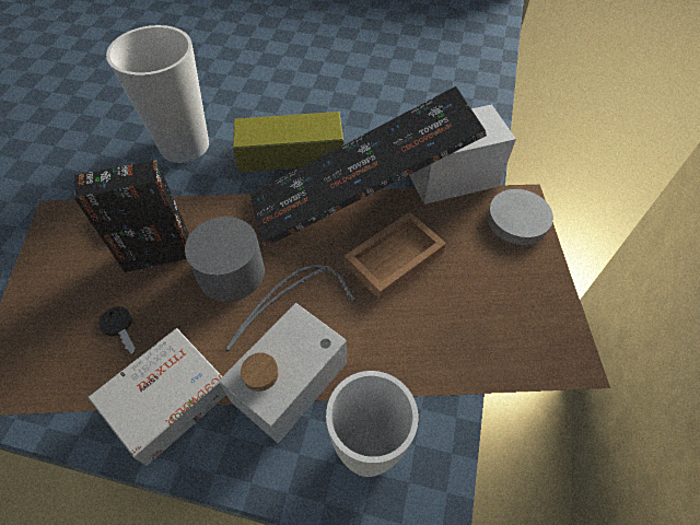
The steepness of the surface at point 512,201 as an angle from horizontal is 0°.
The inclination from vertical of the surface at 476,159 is 0°.
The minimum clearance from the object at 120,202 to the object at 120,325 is 36 mm.
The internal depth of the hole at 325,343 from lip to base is 4 mm.
